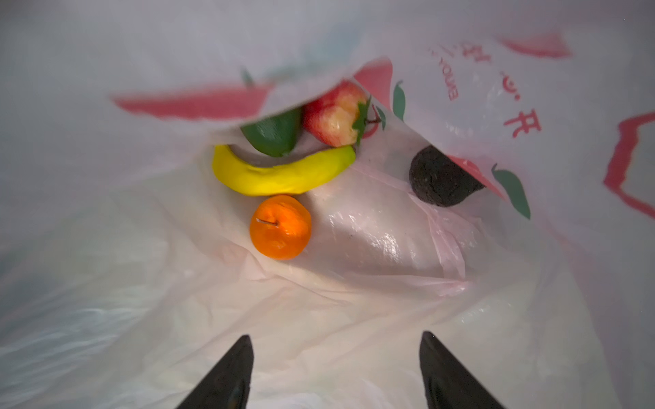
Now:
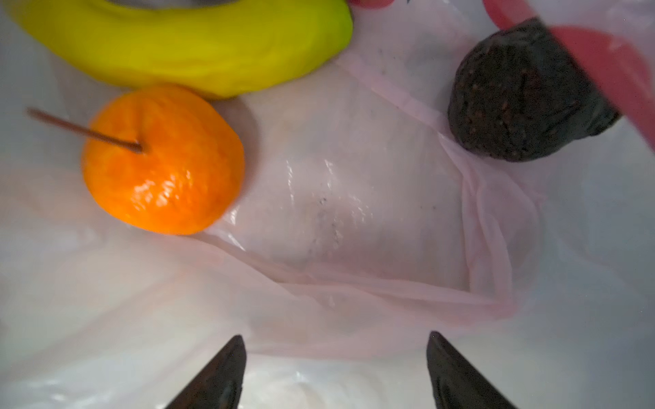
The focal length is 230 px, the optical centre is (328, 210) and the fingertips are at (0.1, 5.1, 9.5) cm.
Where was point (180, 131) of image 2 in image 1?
[290, 215]
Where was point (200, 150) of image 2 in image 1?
[298, 222]
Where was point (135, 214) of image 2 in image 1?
[273, 251]
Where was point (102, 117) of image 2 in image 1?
[258, 212]
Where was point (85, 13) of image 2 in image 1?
[248, 172]
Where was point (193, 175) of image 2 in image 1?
[296, 232]
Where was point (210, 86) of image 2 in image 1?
[294, 191]
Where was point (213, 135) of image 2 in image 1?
[301, 214]
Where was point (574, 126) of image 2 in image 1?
[462, 190]
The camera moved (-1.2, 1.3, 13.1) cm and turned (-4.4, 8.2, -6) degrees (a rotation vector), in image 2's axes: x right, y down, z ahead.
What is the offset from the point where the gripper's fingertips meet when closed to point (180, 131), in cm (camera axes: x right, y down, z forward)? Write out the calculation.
Match in image 1: (290, 215)
Lens distortion: small
With the camera's turn undone = (290, 215) rotated by (4.4, -8.2, 6) degrees = (256, 191)
Parallax in x = 256 - 180 = 76 px
Pixels from centre = 256 - 328 = -72 px
Depth = (focal length * move right - pixels from centre * move ahead) / parallax = (230 * (-1.2) - (-72) * 13.1) / 76 = (-276 - (-943.2)) / 76 = 667.2 / 76 = 8.8 cm
Right of the camera: about -5.7 cm
Down from the camera: about -2.8 cm
Offset = (right, down, depth) - fingertips = (-5.7, -2.8, 8.8) - (0.1, 5.1, 9.5) = (-5.8, -7.9, -0.7) cm
Between the fingers? no
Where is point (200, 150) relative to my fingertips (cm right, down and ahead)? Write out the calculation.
Match in image 1: (298, 222)
Lens distortion: small
With the camera's turn undone = (298, 222) rotated by (4.4, -8.2, 6) degrees = (264, 199)
Parallax in x = 264 - 200 = 64 px
Pixels from centre = 264 - 328 = -64 px
Depth = (focal length * move right - pixels from centre * move ahead) / parallax = (230 * (-1.2) - (-64) * 13.1) / 64 = (-276 - (-838.4)) / 64 = 562.4 / 64 = 8.8 cm
Right of the camera: about -4.9 cm
Down from the camera: about -2.1 cm
Offset = (right, down, depth) - fingertips = (-4.9, -2.1, 8.8) - (0.1, 5.1, 9.5) = (-5.0, -7.2, -0.7) cm
Between the fingers? no
